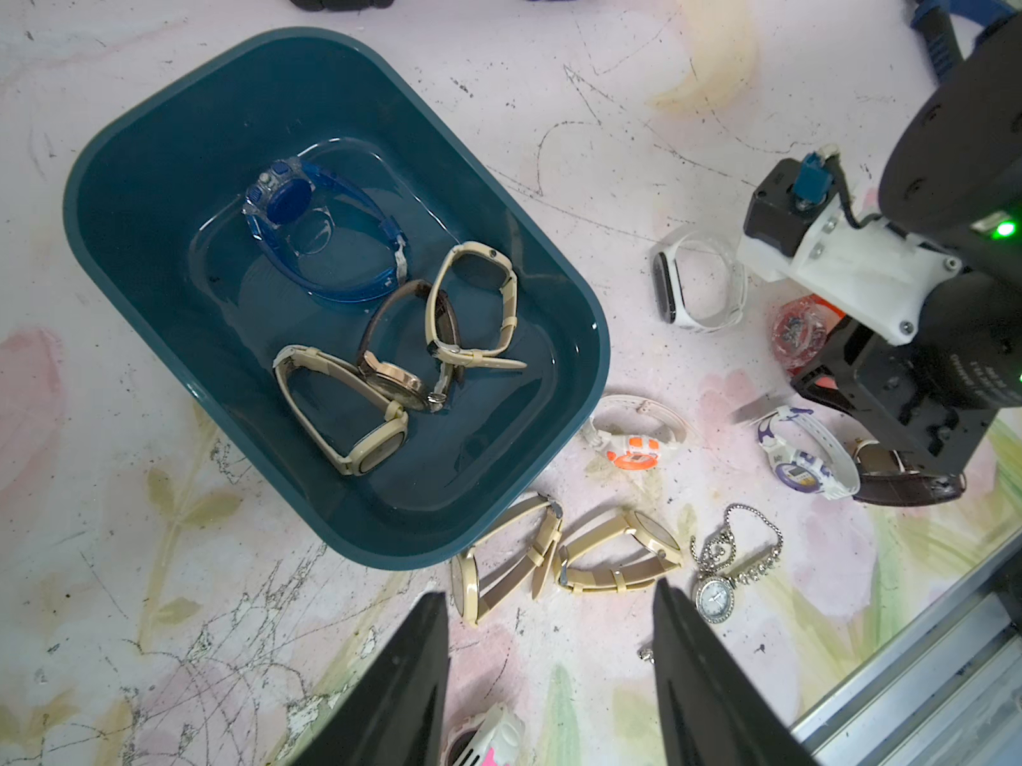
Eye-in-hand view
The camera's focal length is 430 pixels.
Actual length of the cream watch located at [626, 578], please. Give it in m. Reply in plain English.
=> Best guess, 0.065 m.
Please compare the cream watch located at [626, 578] and the beige-strapped watch located at [473, 602] and say which is nearer to the camera. Reply in plain English.
=> The beige-strapped watch is nearer the lens.
Can I get the width of the cream watch located at [626, 578]? Give it in m. Reply in plain English.
=> It measures about 0.041 m.
